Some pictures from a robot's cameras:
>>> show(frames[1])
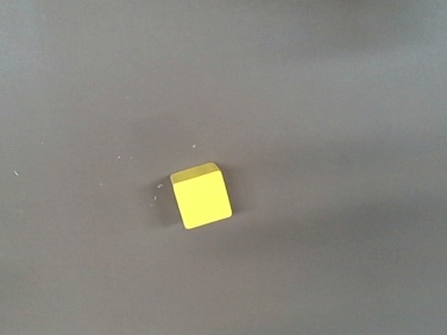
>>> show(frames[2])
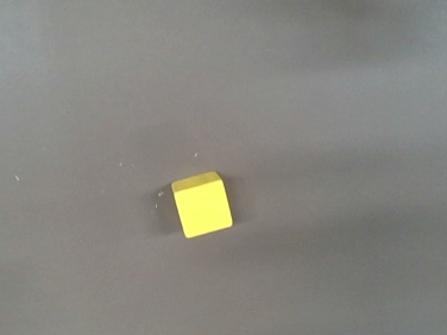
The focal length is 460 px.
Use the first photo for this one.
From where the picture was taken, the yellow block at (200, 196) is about 45.1 centimetres away.
